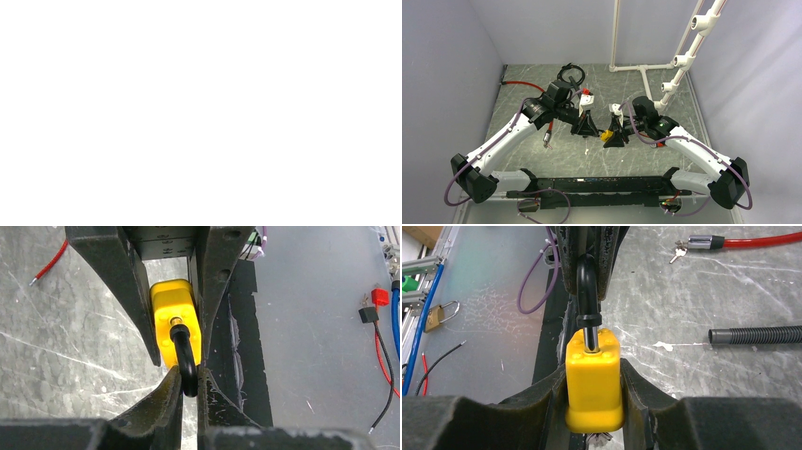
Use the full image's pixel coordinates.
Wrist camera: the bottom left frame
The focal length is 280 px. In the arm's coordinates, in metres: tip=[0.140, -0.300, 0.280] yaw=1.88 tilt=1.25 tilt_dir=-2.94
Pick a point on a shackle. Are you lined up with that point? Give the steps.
Shackle: pixel (185, 354)
Spot straight below the gripper: (142, 414)
Gap right in the image ≈ -0.007 m, ignoring height (the point only appears right of the landing spot because of the viewpoint)
Gap up in the image ≈ 0.008 m
Image right, in the arm's axes = (cos(yaw), sin(yaw)) = (cos(1.88), sin(1.88)) = (-0.304, 0.953)
Image up, in the arm's axes = (-sin(yaw), cos(yaw)) = (-0.953, -0.304)
Move = gap right × image right + gap up × image up = -0.007 × (-0.304, 0.953) + 0.008 × (-0.953, -0.304) = (-0.005, -0.009) m
New position = tip + move = (0.140, -0.300) + (-0.005, -0.009) = (0.135, -0.309) m
Length of the move = √((-0.005)² + (-0.009)²) = 0.010 m
Lined up (within 0.02 m)? 0.010 < 0.02, so yes
